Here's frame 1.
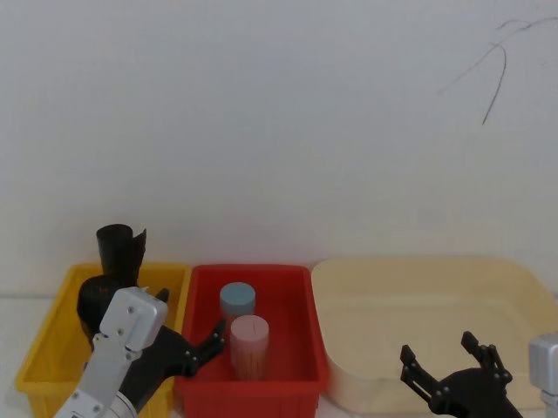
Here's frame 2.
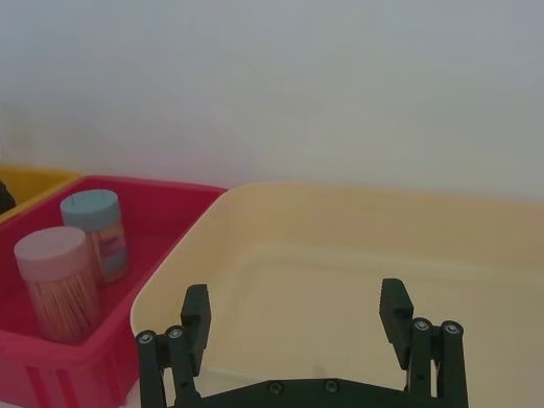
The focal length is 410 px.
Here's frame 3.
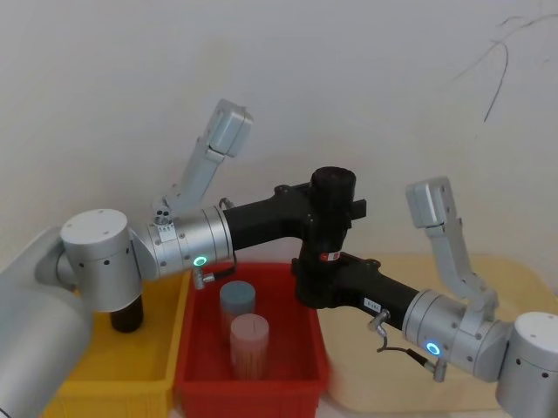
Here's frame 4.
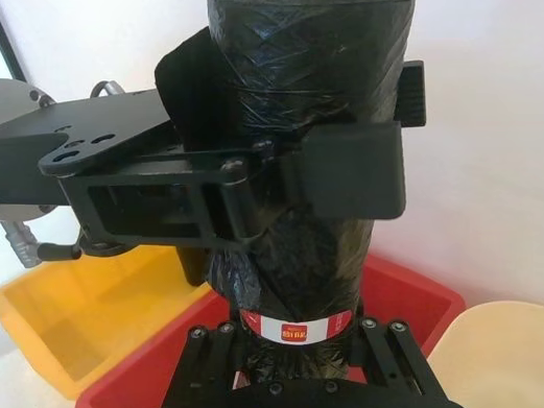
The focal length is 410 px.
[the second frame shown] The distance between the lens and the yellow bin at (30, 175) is 48.7 cm.
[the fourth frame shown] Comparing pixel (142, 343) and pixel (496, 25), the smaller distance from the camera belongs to pixel (496, 25).
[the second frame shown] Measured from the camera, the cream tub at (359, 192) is 41.5 cm away.
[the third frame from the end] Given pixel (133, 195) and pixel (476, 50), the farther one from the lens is pixel (133, 195).
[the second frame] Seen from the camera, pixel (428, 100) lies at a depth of 38.2 cm.
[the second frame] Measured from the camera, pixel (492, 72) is 36.1 cm away.
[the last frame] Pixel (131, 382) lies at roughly 30.7 cm from the camera.
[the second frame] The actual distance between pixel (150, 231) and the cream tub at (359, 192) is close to 23.9 cm.
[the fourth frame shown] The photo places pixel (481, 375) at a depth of 32.1 cm.
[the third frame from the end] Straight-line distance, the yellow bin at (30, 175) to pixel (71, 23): 18.3 cm.
